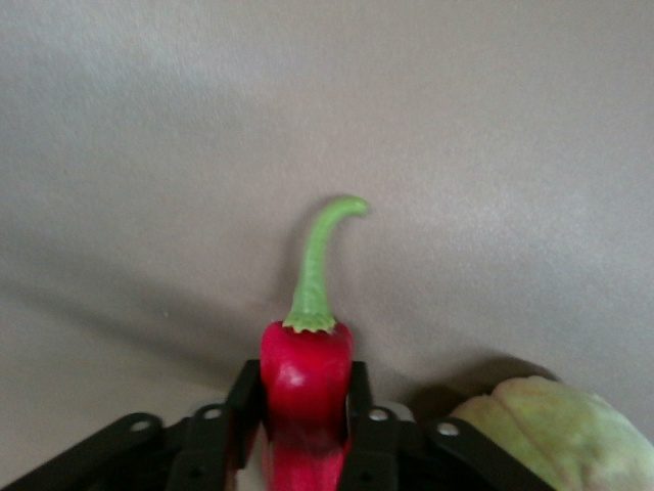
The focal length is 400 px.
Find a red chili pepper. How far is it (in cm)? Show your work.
Position in the image: (308, 348)
Opposite edges: (262, 339), (353, 347)
Apparent span = √((353 − 262)² + (347 − 339)²) = 91 px
Physical span ≈ 3.1 cm
Distance from the camera = focal length × physical span / apparent span = 400 × 3.1 / 91 = 13.6 cm
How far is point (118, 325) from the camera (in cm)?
15.6
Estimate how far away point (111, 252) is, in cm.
15.1
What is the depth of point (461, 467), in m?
0.097
